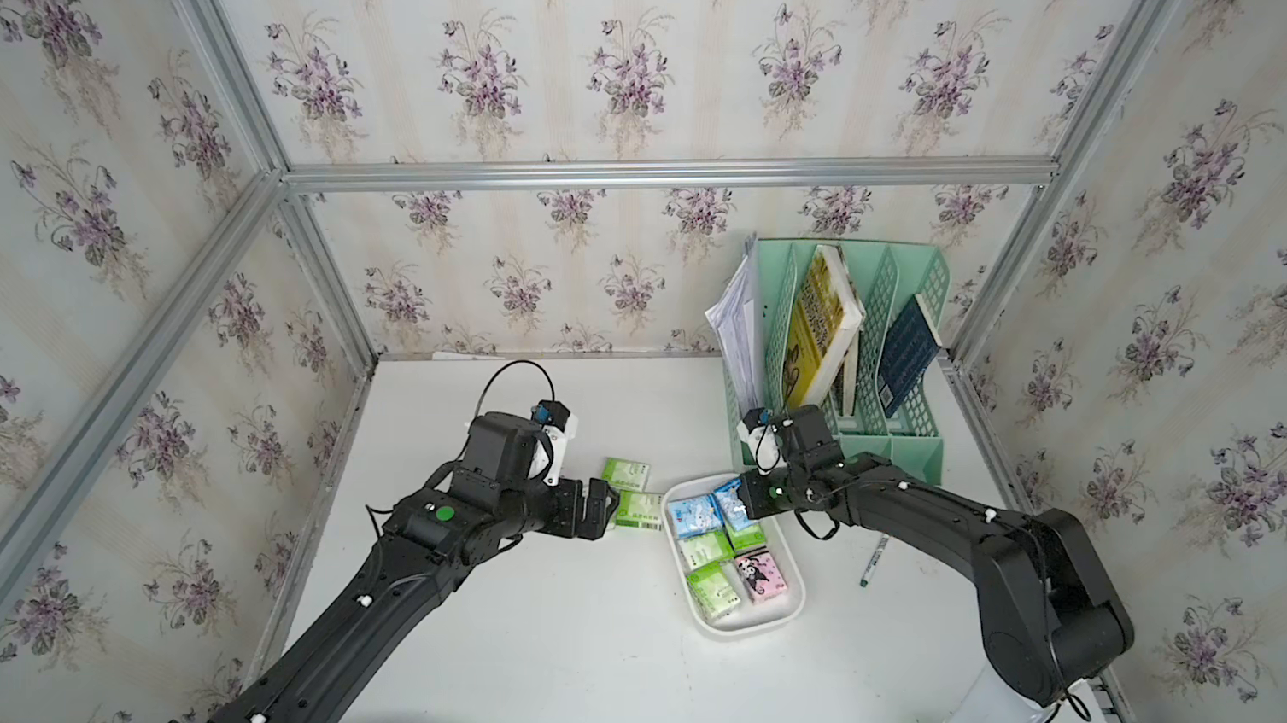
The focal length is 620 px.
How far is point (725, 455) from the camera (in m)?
1.091
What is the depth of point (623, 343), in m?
1.256
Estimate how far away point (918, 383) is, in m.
1.067
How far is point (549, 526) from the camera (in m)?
0.688
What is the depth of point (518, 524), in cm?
63.3
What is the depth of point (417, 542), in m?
0.517
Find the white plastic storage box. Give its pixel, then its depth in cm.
(739, 569), 92.0 cm
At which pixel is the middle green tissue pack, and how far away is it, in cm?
(705, 548), 93.2 cm
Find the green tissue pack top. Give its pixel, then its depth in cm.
(620, 475), 102.5 cm
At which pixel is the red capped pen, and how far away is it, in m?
(868, 570), 0.936 m
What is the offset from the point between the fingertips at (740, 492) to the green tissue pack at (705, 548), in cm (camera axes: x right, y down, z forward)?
-5.3, 8.2, -1.6
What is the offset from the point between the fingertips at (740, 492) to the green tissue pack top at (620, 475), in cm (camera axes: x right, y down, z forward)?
-18.5, -1.8, 7.7
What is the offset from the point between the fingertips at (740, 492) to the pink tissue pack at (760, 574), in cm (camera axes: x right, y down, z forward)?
2.3, 11.5, -4.2
